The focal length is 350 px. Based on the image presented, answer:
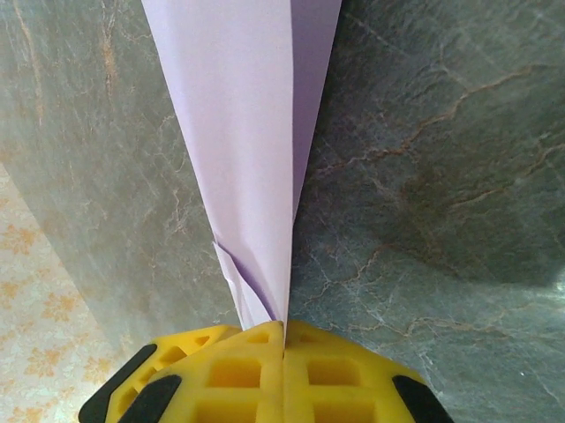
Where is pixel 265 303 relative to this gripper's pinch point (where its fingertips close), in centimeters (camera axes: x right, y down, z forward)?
(-1.0, 0.7, 6.1)

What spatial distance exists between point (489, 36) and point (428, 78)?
1.3cm

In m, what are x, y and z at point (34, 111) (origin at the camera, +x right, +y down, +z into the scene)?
(-0.216, -0.084, 0.294)

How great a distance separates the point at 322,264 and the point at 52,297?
26.88 inches

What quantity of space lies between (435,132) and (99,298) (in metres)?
0.524

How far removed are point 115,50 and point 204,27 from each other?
0.075 meters

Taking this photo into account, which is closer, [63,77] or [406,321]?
[406,321]

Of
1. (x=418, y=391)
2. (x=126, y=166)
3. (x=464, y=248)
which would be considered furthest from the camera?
(x=126, y=166)

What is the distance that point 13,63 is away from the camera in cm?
27.4

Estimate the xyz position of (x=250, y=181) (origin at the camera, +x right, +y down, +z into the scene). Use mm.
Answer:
(-13, -10, 127)

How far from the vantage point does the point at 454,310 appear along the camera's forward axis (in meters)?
0.096

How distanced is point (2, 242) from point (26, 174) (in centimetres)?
23.1

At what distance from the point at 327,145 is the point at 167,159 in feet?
0.325

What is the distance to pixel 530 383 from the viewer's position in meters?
0.090

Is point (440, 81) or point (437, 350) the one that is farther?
point (437, 350)

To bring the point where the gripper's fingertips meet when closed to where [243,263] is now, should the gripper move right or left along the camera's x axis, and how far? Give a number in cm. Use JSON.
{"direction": "left", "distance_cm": 2.0}

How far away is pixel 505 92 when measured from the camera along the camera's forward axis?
6.6cm

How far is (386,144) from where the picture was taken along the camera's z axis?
88 mm

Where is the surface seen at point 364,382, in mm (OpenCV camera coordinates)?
(15, 33, 64)

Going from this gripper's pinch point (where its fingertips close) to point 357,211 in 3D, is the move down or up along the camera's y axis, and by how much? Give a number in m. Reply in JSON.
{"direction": "up", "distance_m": 0.034}

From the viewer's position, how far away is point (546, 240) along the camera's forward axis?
0.072 m

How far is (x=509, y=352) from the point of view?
90 millimetres

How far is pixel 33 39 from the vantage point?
0.220 m

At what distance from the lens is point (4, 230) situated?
598 millimetres

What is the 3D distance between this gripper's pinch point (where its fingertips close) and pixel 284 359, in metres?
0.024

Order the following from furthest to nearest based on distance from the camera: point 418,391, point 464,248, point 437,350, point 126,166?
point 126,166, point 437,350, point 464,248, point 418,391

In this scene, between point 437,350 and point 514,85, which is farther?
point 437,350
